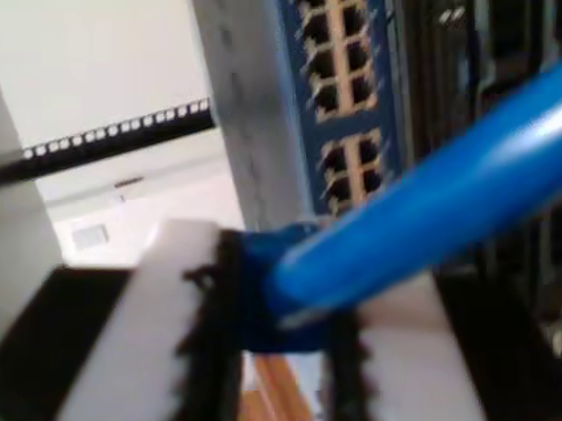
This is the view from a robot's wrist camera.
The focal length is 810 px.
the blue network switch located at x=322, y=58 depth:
331 mm
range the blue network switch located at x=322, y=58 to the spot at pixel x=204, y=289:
256 mm
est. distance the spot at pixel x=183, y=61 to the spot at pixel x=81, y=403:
3204 mm
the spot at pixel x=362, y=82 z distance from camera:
338 mm
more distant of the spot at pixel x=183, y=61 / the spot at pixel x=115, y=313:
The spot at pixel x=183, y=61
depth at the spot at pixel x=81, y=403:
68 mm
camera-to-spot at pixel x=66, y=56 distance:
3062 mm
